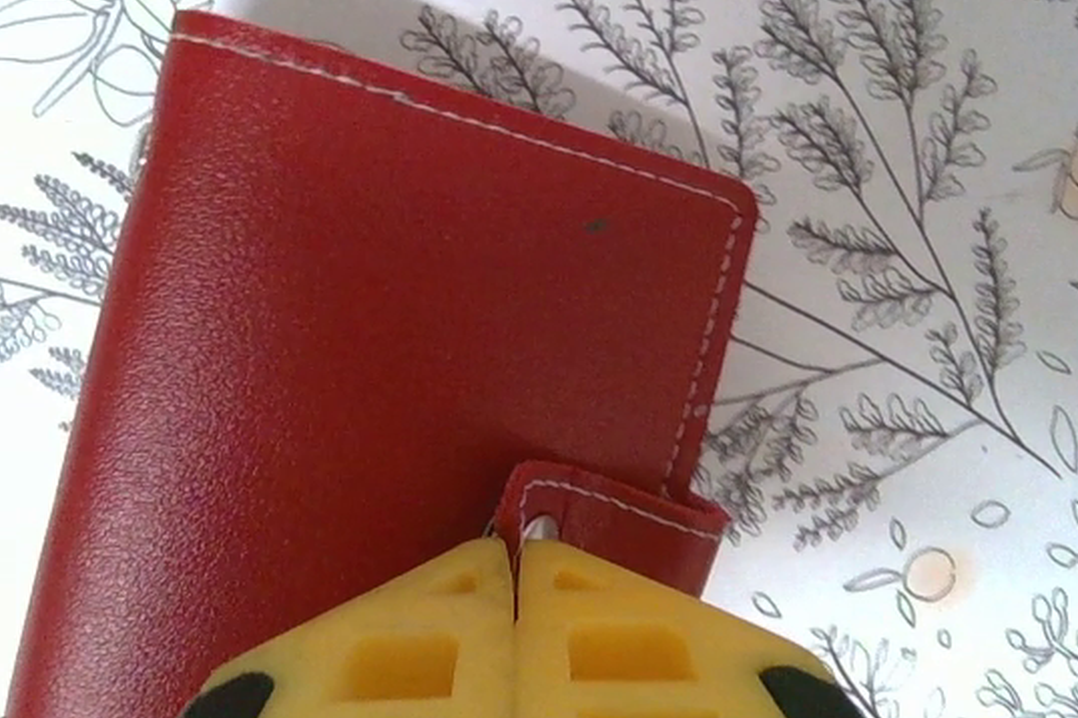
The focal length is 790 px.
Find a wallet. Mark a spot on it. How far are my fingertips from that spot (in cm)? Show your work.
Where the fingertips would meet: pixel (513, 580), depth ≈ 9.3 cm
Wallet: pixel (414, 313), depth ≈ 9.6 cm
Ahead = object depth − fingertip depth = 9.6 − 9.3 = 0.3 cm
Right of the fingertips ≈ -1.2 cm
Down from the fingertips ≈ -3.2 cm
Total distance = √(ahead² + right² + down²) = √(0.3² + (-1.2)² + (-3.2)²) = 3.4 cm
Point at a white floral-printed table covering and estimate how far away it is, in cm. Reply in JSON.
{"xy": [862, 7], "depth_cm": 11.2}
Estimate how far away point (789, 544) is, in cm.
12.0
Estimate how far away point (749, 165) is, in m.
0.113
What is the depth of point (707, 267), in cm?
10.2
